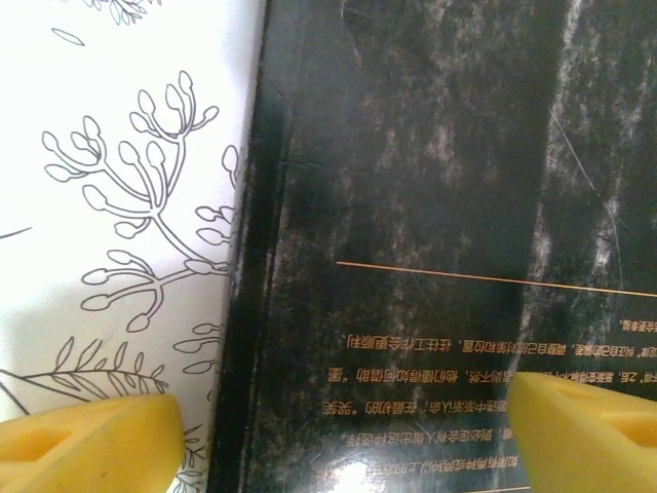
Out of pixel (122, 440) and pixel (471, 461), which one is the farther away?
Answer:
Pixel (471, 461) is deeper.
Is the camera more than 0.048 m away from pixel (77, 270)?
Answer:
yes
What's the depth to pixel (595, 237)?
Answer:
Its depth is about 0.105 m.
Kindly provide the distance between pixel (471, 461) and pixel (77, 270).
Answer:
Approximately 0.104 m.
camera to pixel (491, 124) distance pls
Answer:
Roughly 0.097 m from the viewpoint.
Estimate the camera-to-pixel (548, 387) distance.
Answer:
0.081 m from the camera.
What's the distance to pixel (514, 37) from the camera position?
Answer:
Somewhere near 0.097 m.
